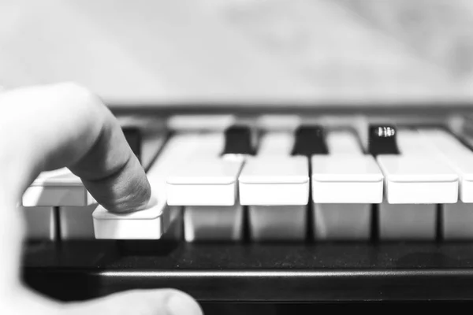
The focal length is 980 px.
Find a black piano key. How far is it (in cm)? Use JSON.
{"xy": [310, 141], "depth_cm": 36.8}
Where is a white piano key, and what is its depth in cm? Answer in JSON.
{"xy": [276, 190], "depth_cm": 32.9}
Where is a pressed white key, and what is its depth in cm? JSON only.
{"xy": [157, 204], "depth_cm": 33.1}
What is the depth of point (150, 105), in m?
0.389
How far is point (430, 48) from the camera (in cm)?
37.7
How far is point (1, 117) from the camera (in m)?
0.255
